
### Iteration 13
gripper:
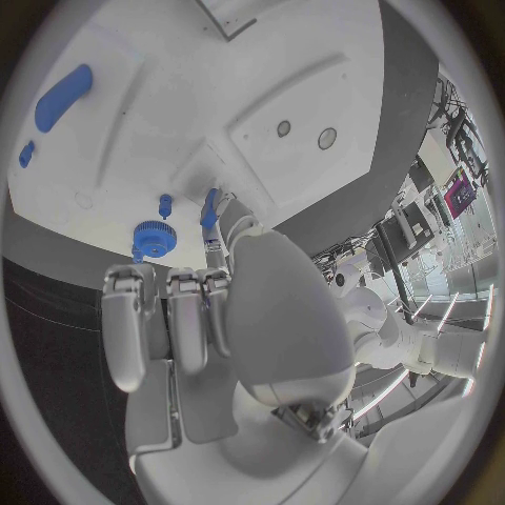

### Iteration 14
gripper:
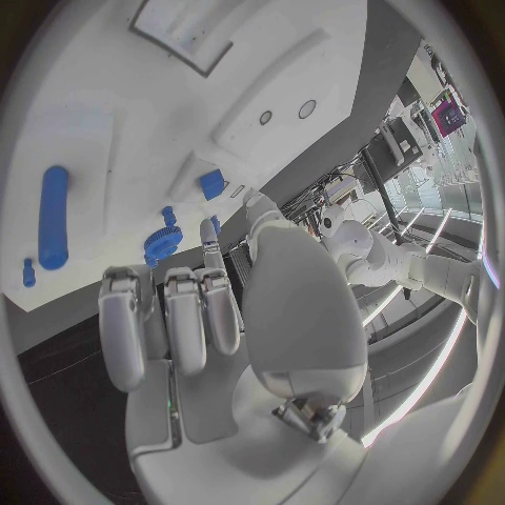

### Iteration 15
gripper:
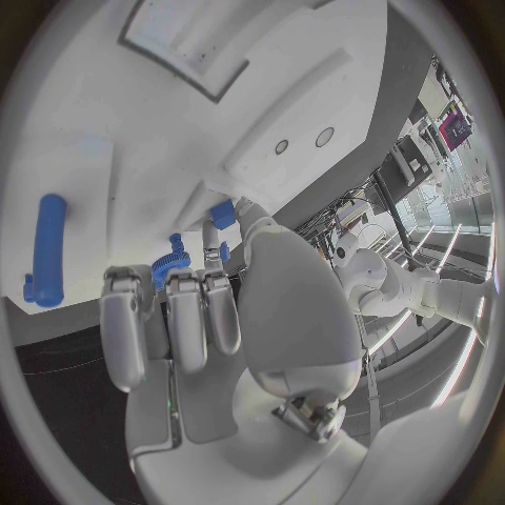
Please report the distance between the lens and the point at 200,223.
Around 139 mm
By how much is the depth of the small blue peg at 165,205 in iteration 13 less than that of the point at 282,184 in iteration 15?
28 mm
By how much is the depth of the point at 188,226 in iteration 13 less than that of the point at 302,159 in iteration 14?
54 mm
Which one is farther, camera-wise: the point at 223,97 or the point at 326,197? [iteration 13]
The point at 326,197
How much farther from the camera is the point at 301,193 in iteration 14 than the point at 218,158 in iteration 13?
393 mm
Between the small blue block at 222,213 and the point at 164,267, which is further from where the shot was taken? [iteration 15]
The point at 164,267
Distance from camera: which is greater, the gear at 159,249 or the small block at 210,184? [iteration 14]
The gear
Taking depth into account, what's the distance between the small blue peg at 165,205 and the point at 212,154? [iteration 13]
Around 67 mm
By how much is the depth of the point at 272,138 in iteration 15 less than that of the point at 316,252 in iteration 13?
363 mm
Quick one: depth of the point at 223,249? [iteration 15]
Around 241 mm
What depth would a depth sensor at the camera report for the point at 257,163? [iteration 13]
Around 127 mm
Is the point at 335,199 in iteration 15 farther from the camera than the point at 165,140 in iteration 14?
Yes
